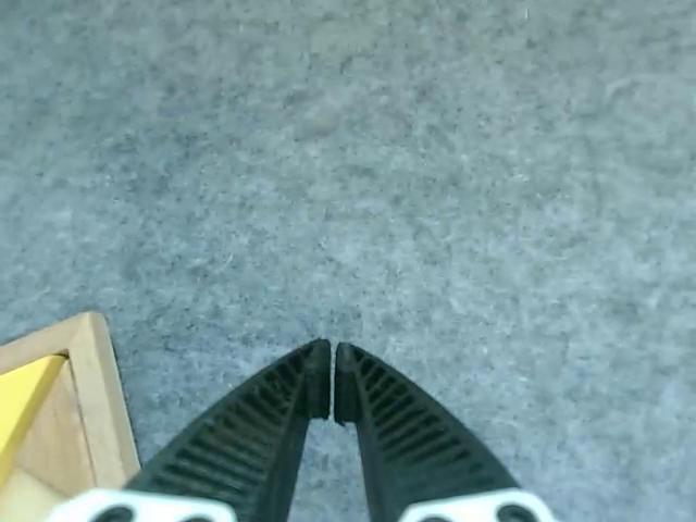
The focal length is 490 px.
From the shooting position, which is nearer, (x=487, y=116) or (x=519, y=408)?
(x=519, y=408)

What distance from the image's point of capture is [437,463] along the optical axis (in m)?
0.09

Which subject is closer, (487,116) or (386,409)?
(386,409)

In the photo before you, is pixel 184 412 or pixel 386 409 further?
pixel 184 412

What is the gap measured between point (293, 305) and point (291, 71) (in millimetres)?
84

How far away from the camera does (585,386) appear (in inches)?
5.39

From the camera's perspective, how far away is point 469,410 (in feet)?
0.46

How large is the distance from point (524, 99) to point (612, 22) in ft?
0.13

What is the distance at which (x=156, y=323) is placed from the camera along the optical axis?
0.527ft

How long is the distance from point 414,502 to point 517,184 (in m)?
0.10

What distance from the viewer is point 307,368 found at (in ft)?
0.37

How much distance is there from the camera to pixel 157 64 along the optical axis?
18.4 cm

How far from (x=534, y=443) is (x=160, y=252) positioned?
0.13 metres

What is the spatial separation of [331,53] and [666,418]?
6.05 inches

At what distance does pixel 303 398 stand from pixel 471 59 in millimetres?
123

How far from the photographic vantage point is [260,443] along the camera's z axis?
89 millimetres

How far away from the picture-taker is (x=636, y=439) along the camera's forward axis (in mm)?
132

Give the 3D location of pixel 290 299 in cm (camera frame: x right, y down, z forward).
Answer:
(-2.2, 1.2, 15.6)

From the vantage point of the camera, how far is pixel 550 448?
0.14m

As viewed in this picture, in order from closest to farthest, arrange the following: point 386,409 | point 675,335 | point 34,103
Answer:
point 386,409, point 675,335, point 34,103

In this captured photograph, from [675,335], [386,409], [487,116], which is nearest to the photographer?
[386,409]

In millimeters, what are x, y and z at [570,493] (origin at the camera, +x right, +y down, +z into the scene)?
(56, 62, 132)

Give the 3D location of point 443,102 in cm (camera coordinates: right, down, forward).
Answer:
(2.7, -5.3, 16.2)
